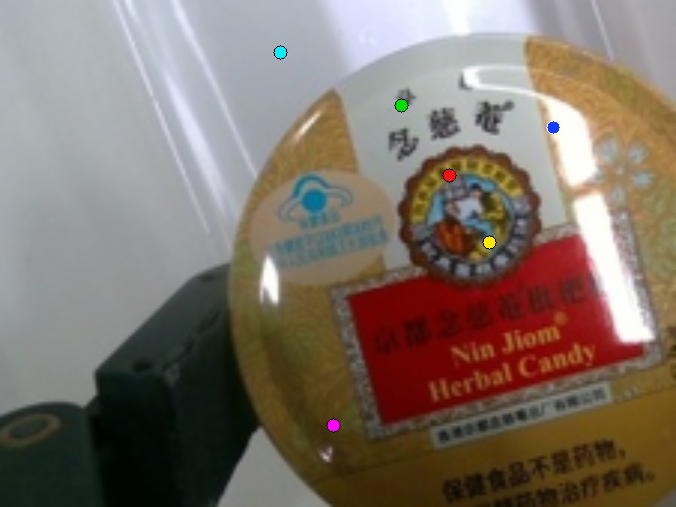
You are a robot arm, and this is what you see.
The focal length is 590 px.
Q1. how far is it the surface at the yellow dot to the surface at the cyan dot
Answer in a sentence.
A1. The surface at the yellow dot and the surface at the cyan dot sit about 0.150 m from each other.

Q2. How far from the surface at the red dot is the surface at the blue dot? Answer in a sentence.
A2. A straight line from the surface at the blue dot to the surface at the red dot would be 0.014 m long.

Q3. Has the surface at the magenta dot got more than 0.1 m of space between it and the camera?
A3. nope

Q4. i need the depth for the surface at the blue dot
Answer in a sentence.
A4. Looking through the camera, the surface at the blue dot is about 0.067 m away.

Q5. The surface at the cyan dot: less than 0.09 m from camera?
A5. nope

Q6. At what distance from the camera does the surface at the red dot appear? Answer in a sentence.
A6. As far as I can tell, the surface at the red dot is 0.069 m from the camera.

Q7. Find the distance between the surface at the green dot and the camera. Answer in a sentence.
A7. In this image, the depth of the surface at the green dot is roughly 0.069 m.

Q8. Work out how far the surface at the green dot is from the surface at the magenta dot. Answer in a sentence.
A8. The direct distance between the surface at the green dot and the surface at the magenta dot works out to 0.040 m.

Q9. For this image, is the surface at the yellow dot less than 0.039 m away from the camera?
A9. nope

